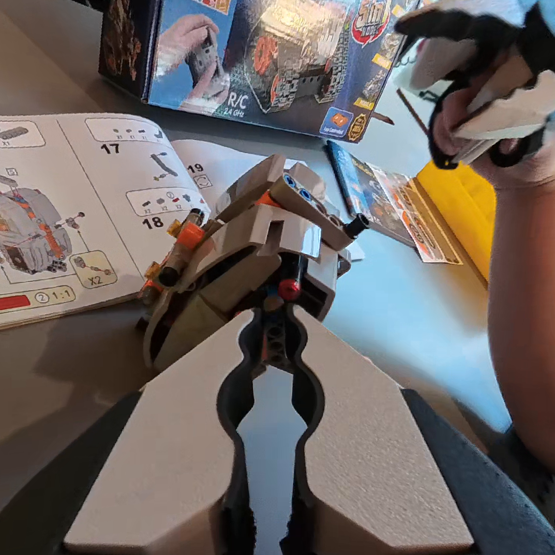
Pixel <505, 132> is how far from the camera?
It's about 10.3 inches away.
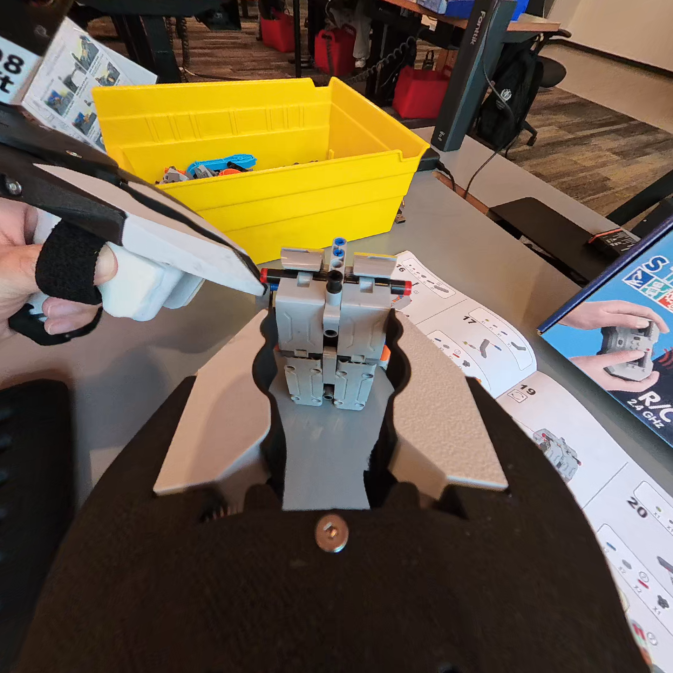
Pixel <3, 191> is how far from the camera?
It's about 4.2 inches away.
